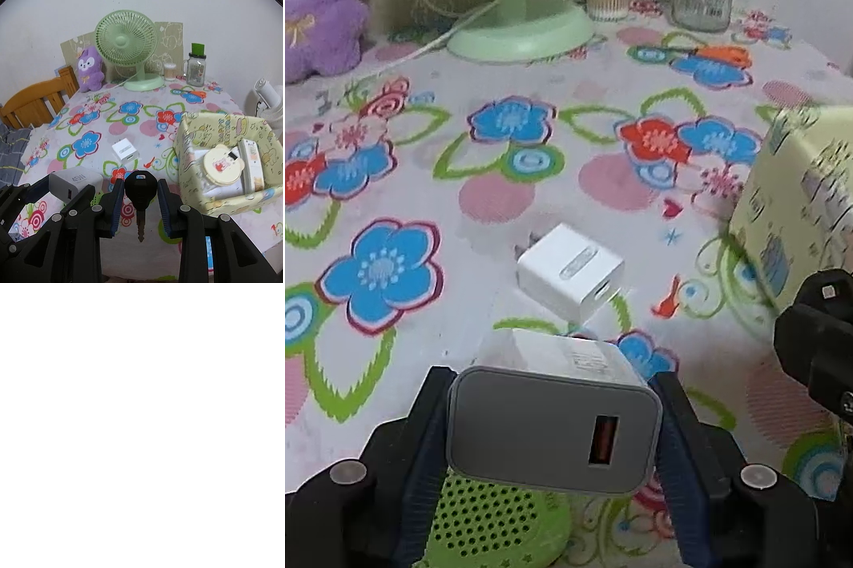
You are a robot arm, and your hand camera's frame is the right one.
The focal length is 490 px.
- Can you estimate how wide the small white charger @ [572, 271] actually is (metres)? Use a full sentence.
- The estimated width of the small white charger @ [572, 271] is 0.050 metres.
- What is the true 3D distance from the small white charger @ [572, 271] to the flowered tablecloth @ [463, 174] (metres)? Use a full sentence.
- The small white charger @ [572, 271] and the flowered tablecloth @ [463, 174] sit about 0.145 metres from each other.
- I want to know how far the small white charger @ [572, 271] is from the camera. Give it in metres. Use a full sentence.
- In this image, the depth of the small white charger @ [572, 271] is roughly 0.262 metres.
